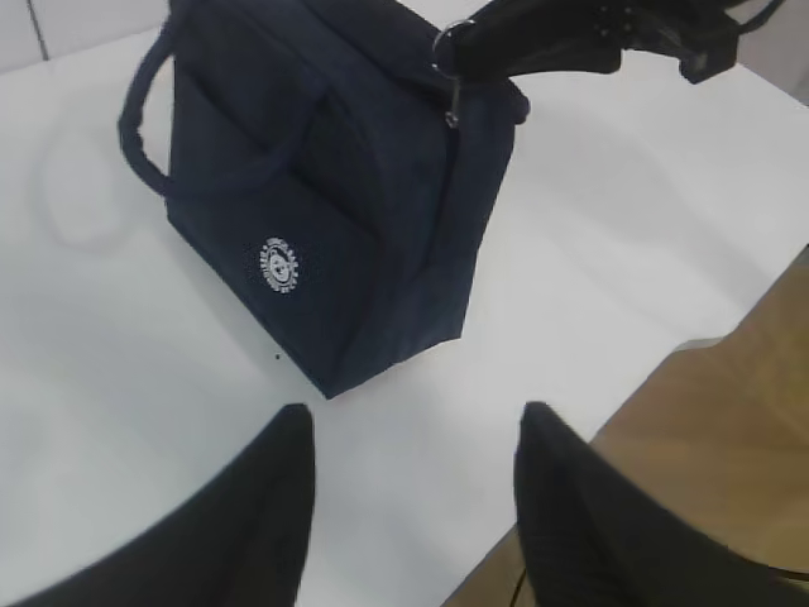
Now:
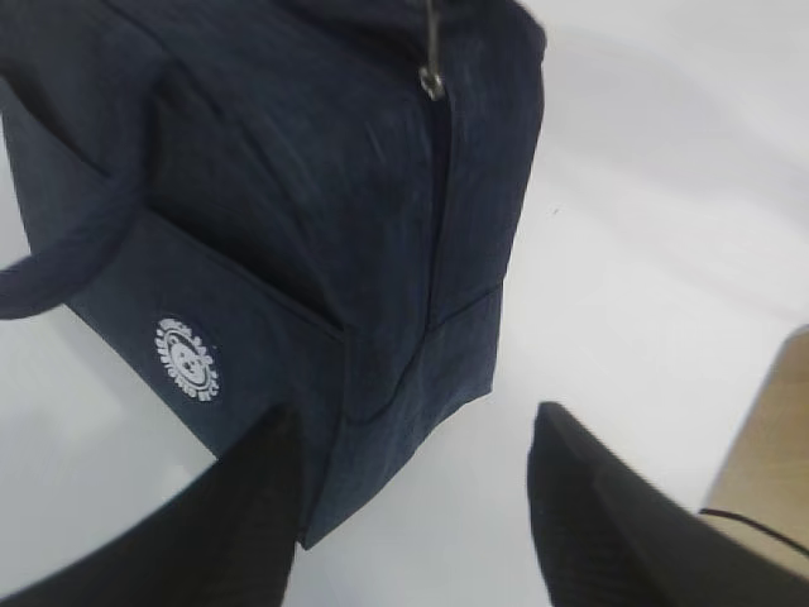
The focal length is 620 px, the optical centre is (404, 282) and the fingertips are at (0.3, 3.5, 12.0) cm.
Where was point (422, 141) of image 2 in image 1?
[442, 148]
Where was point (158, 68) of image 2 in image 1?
[321, 93]
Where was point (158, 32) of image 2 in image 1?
[324, 72]
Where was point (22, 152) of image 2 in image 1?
[187, 118]
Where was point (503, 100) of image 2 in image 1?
[490, 137]
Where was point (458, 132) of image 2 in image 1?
[462, 148]
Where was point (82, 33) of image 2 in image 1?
[274, 68]
